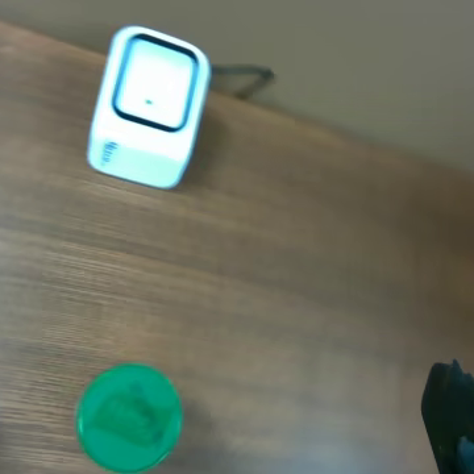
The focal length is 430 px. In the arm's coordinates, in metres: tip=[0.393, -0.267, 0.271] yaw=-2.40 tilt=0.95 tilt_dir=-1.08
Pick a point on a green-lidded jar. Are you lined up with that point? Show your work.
Green-lidded jar: pixel (129, 403)
Going straight down, the gripper lands at: (100, 422)
Gap right in the image ≈ 0.016 m
Gap up in the image ≈ 0.012 m
Image right, in the arm's axes = (cos(yaw), sin(yaw)) = (cos(-2.40), sin(-2.40)) = (-0.737, -0.675)
Image up, in the arm's axes = (-sin(yaw), cos(yaw)) = (0.675, -0.737)
Move = gap right * image right + gap up * image up = 0.016 * (-0.737, -0.675) + 0.012 * (0.675, -0.737) = (-0.004, -0.020) m
Goal = tip + move = (0.393, -0.267) + (-0.004, -0.020) = (0.389, -0.287) m
Distance to move = sqrt((-0.004)^2 + (-0.020)^2) = 0.02040 m
Lined up (within 0.02 m)? 0.02040 >= 0.02, so no
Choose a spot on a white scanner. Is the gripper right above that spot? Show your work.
White scanner: pixel (153, 91)
Going straight down, the gripper lands at: (100, 422)
Gap right in the image ≈ 0.014 m
Gap up in the image ≈ 0.280 m
Image right, in the arm's axes = (cos(yaw), sin(yaw)) = (cos(-2.40), sin(-2.40)) = (-0.737, -0.675)
Image up, in the arm's axes = (-sin(yaw), cos(yaw)) = (0.675, -0.737)
Move = gap right * image right + gap up * image up = 0.014 * (-0.737, -0.675) + 0.280 * (0.675, -0.737) = (0.179, -0.216) m
Goal = tip + move = (0.393, -0.267) + (0.179, -0.216) = (0.572, -0.483) m
Distance to move = sqrt(0.179^2 + (-0.216)^2) = 0.281 m
Lined up (within 0.02 m)? 0.281 >= 0.02, so no
